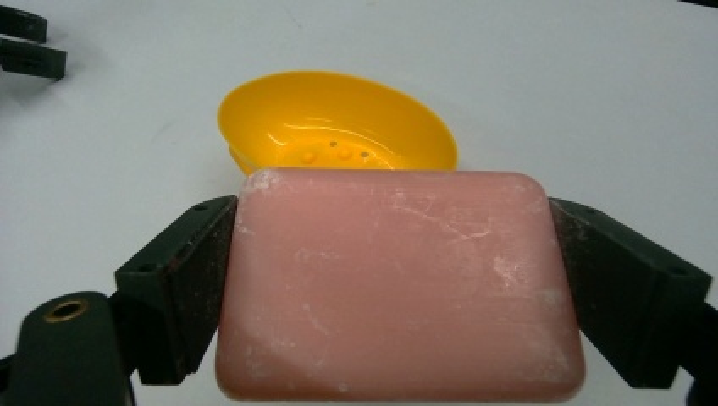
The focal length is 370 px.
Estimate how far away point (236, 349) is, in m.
0.071
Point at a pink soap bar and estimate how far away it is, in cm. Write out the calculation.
Position in the image: (397, 295)
Opposite edges: (226, 285), (566, 285)
Apparent span = 566 - 226 = 340 px
Physical span ≈ 7.2 cm
Depth = focal length · physical span / apparent span = 370 · 7.2 / 340 = 7.8 cm
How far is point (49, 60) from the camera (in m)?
0.295
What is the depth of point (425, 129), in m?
0.185
